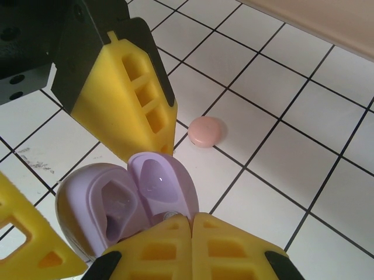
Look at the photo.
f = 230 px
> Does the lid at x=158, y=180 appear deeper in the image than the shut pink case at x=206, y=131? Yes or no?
No
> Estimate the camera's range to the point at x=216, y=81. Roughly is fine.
~40 centimetres
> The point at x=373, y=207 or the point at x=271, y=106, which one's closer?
The point at x=373, y=207
